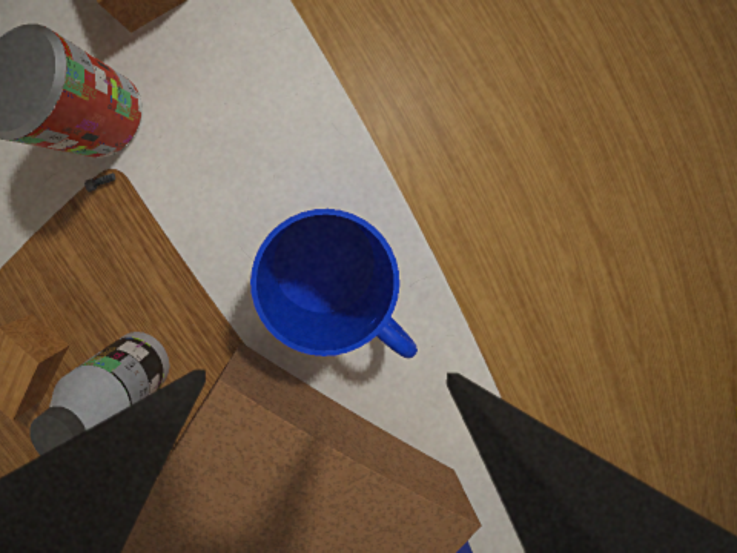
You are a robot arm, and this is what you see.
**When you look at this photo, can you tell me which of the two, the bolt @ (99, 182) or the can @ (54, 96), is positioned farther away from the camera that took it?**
the bolt

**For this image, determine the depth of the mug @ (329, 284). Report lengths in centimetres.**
approx. 33.2 cm

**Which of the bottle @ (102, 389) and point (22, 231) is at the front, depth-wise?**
the bottle @ (102, 389)

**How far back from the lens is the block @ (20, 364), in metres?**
approx. 0.273 m

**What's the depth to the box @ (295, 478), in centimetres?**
approx. 27.0 cm

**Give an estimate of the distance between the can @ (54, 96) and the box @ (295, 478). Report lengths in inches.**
approx. 10.1 in

